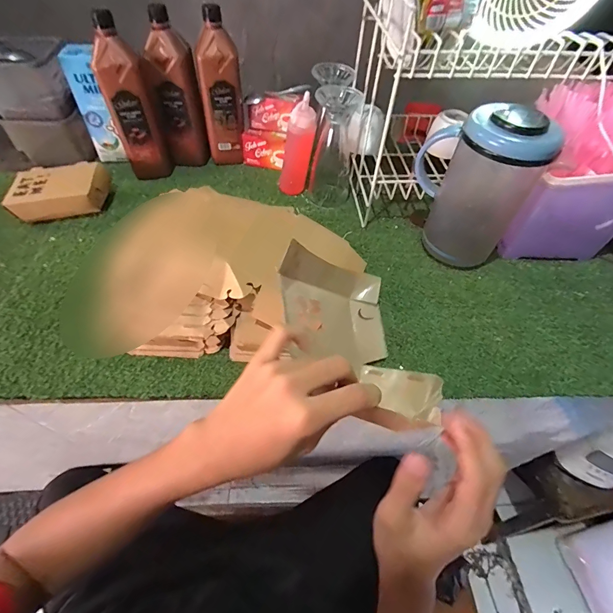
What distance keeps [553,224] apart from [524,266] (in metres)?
0.079

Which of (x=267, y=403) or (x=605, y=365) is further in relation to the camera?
(x=605, y=365)

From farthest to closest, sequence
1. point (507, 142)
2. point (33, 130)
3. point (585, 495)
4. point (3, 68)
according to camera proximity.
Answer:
point (585, 495)
point (33, 130)
point (3, 68)
point (507, 142)

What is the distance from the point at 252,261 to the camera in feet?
1.432

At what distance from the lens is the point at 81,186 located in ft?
1.995

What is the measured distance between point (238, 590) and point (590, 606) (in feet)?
4.232

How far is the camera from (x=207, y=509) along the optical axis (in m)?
0.659

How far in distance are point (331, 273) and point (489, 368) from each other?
0.832 ft

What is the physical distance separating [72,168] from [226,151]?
0.286m

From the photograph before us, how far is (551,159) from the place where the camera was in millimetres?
436

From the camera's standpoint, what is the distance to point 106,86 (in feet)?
1.802

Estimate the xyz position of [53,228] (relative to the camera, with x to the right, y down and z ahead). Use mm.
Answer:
(-457, -142, 619)

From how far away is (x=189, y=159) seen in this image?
72.4 cm

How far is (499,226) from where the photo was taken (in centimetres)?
53.0

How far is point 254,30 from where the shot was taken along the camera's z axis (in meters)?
1.499

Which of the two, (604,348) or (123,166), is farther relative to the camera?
(123,166)

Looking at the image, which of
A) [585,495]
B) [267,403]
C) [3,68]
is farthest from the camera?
[585,495]

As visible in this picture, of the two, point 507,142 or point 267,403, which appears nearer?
point 267,403

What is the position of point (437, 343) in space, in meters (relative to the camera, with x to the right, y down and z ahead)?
(0.183, 0.051, 0.500)

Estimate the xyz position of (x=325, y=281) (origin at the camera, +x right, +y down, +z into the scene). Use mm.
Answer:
(23, -31, 425)

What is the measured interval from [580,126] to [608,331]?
29.5cm

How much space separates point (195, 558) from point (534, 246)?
710mm

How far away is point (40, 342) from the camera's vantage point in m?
0.469
